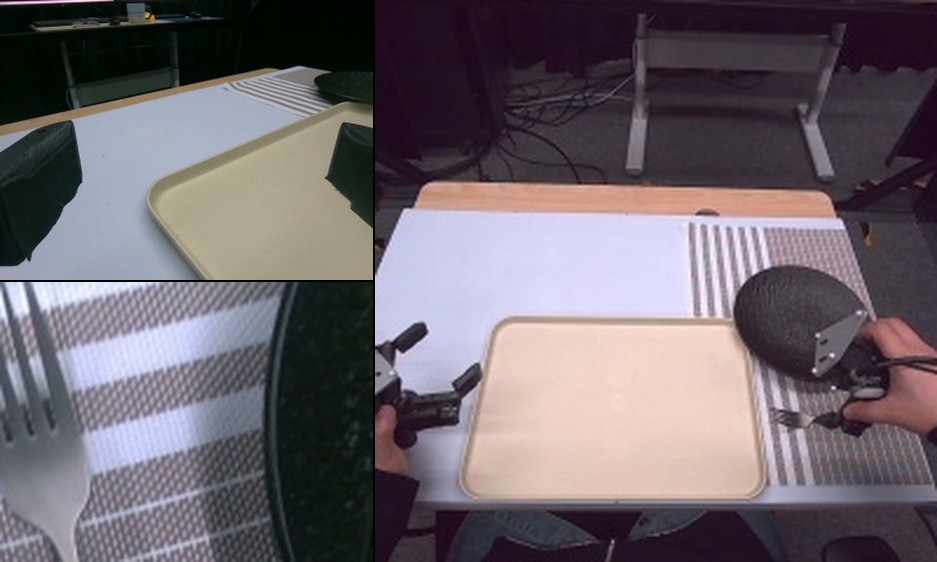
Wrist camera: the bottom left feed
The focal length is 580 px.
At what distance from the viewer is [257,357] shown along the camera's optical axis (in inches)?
6.61

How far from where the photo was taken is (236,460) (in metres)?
0.163

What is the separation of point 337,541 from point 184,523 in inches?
1.54

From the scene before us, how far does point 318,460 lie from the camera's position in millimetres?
149

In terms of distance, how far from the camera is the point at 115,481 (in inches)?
6.00

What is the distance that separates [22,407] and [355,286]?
3.54 inches

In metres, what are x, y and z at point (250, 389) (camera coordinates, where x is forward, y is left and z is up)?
(0.166, -0.017, 0.009)

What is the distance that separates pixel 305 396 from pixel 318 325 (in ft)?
0.059

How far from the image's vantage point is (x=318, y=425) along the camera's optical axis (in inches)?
5.92

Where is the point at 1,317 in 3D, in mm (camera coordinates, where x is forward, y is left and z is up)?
(148, 48, 27)

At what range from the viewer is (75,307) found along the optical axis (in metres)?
0.155

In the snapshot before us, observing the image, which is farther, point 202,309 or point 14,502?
point 202,309

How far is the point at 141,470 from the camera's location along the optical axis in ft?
0.508

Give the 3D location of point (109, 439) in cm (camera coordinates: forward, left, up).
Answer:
(15.4, 2.1, -0.5)

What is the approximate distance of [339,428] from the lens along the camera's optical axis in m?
0.154

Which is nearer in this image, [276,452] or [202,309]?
[276,452]

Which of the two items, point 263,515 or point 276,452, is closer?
point 276,452

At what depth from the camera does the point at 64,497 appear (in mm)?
147

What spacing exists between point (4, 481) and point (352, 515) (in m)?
0.090

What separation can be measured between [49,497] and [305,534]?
65mm
